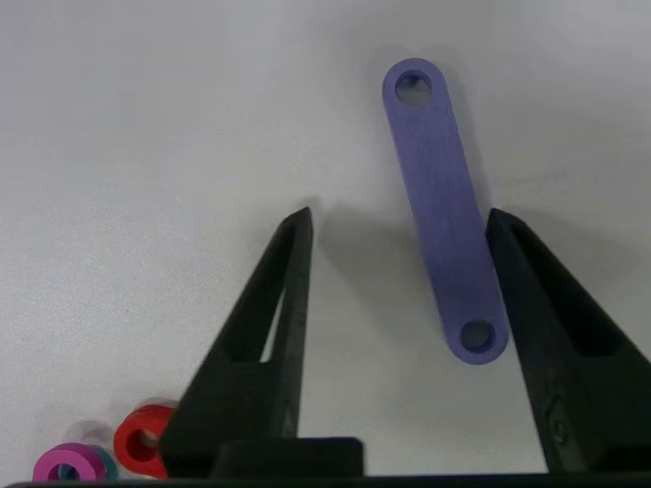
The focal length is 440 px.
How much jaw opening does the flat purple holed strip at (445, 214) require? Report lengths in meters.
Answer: Roughly 0.018 meters.
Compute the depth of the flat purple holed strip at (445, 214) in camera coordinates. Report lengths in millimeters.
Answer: Roughly 124 millimeters.
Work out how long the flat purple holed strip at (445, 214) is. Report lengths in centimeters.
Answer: Roughly 8.9 centimeters.
